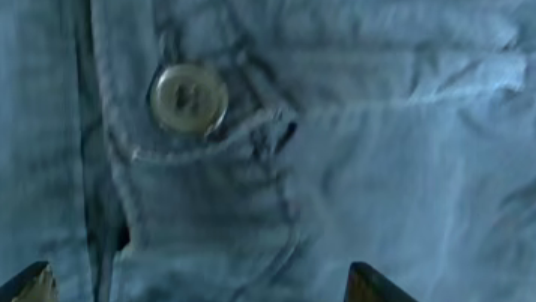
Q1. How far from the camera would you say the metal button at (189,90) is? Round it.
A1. 0.13m.

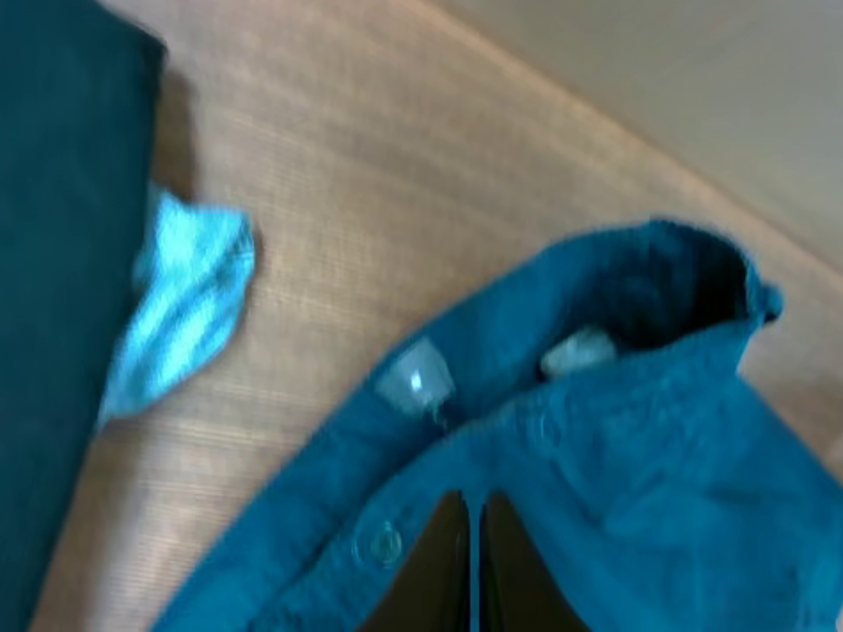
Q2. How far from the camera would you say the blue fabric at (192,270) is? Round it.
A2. 0.22m.

